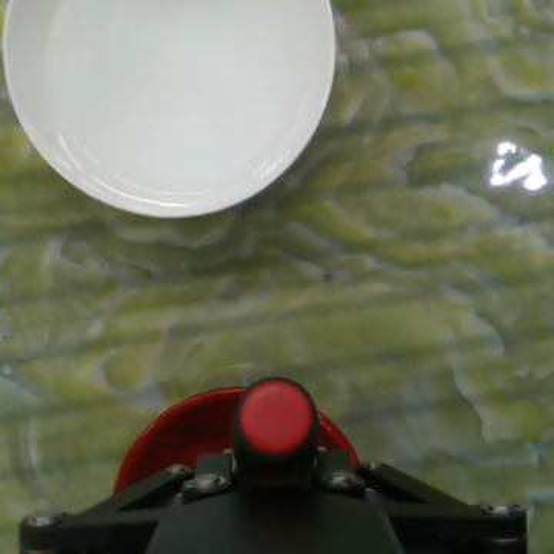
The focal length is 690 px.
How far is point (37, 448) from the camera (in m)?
0.49
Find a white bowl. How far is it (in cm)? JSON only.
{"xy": [171, 90], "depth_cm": 44.4}
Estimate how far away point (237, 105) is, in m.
0.44
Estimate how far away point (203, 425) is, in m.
0.46
